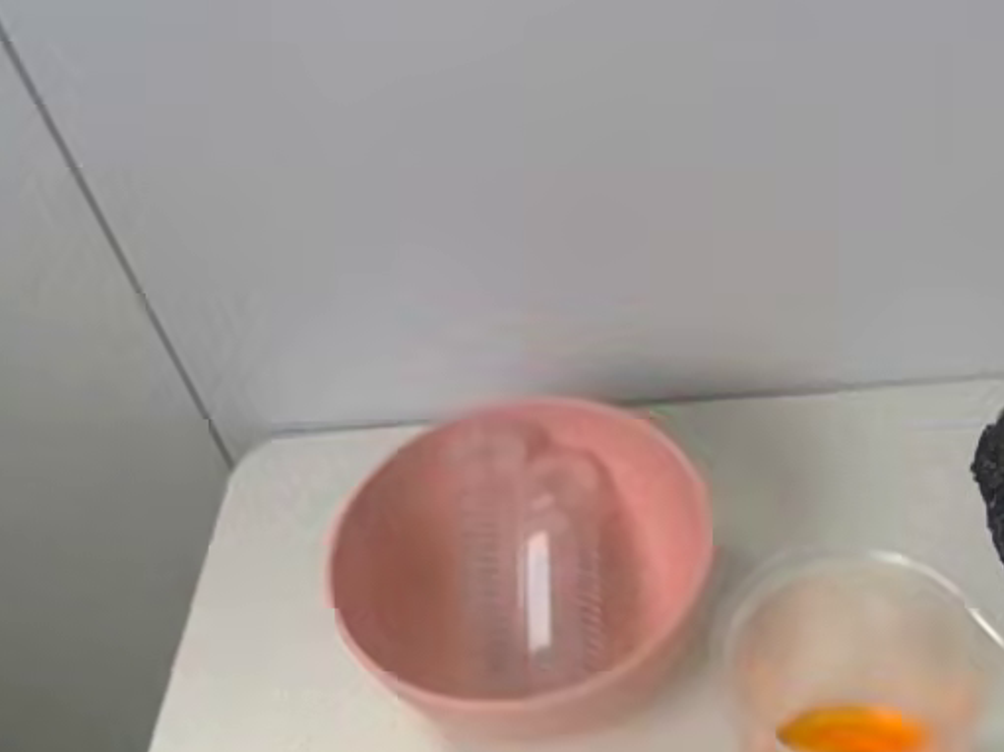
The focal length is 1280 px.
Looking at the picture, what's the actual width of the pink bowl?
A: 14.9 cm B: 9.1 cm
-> A: 14.9 cm
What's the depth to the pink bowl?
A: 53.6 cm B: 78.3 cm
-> A: 53.6 cm
